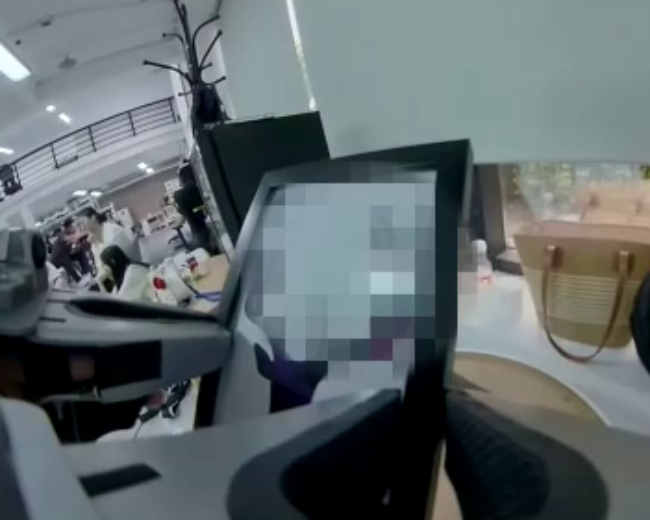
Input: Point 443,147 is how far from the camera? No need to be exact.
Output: 12 cm from the camera.
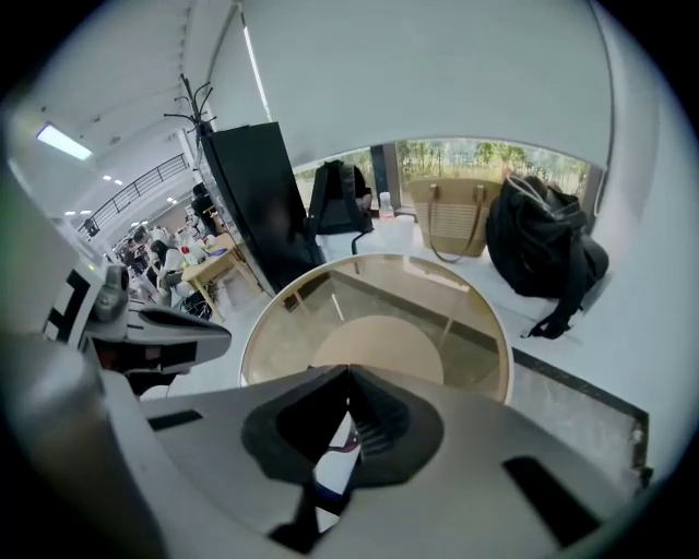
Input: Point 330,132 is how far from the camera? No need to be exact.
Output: 68 cm from the camera.
